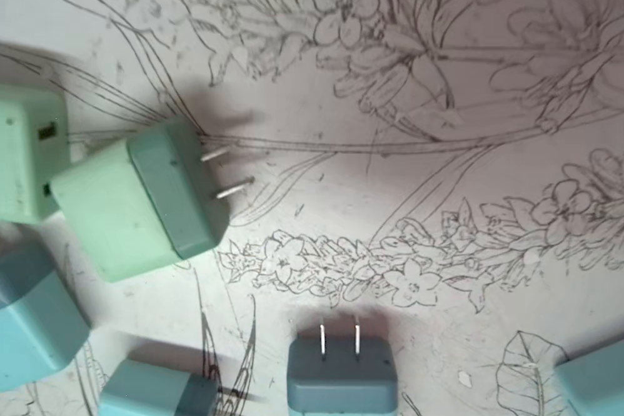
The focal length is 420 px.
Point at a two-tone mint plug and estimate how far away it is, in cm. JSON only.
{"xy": [141, 197], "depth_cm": 13.4}
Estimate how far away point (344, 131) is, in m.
0.148
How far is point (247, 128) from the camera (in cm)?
15.0
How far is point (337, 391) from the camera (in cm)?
15.5
